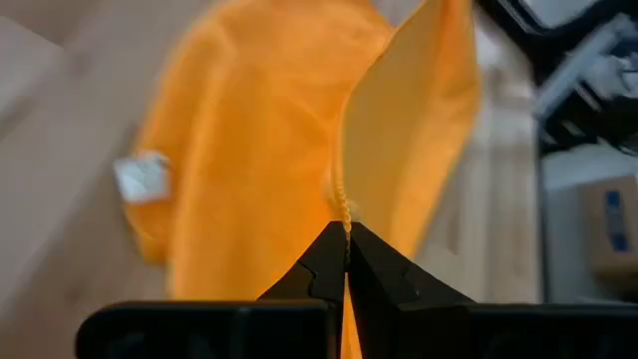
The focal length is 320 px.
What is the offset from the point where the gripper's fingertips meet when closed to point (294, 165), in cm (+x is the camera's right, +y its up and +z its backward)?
(-2.8, 3.0, -10.3)

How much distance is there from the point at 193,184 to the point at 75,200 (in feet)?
0.173

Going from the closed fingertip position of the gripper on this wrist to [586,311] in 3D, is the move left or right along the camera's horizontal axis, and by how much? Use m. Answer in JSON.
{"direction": "right", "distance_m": 0.019}

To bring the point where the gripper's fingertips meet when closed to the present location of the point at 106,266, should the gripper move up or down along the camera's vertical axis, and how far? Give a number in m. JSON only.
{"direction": "down", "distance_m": 0.020}

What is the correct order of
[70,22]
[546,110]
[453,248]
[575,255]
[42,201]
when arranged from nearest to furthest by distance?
[42,201]
[70,22]
[453,248]
[546,110]
[575,255]

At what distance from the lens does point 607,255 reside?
205.5 cm

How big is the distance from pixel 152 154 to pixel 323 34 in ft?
0.536

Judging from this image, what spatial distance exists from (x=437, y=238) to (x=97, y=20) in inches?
10.92

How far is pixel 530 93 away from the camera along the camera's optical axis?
463mm

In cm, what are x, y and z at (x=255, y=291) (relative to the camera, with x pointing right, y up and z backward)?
(-3.6, -6.0, -17.8)

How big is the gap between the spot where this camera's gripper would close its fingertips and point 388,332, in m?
0.049

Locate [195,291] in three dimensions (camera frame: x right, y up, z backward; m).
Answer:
(-0.063, -0.055, -0.160)

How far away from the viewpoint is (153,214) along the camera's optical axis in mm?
163

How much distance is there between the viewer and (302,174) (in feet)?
0.699

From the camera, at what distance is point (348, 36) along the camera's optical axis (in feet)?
0.889

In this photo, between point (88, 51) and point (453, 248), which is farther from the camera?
point (453, 248)

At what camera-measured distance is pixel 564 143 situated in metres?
0.608

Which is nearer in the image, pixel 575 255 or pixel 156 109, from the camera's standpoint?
pixel 156 109

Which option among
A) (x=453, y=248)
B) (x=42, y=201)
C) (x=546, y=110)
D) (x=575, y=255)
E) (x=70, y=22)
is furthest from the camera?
(x=575, y=255)

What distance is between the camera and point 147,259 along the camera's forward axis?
0.516ft

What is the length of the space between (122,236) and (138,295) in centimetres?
2.9

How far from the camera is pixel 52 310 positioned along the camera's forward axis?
0.441 feet

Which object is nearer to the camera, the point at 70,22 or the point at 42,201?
the point at 42,201

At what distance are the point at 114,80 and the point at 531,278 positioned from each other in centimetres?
40.5

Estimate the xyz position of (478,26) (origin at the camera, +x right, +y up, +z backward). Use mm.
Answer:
(210, 207, -425)

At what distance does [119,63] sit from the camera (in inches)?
6.80

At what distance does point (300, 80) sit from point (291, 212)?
98mm
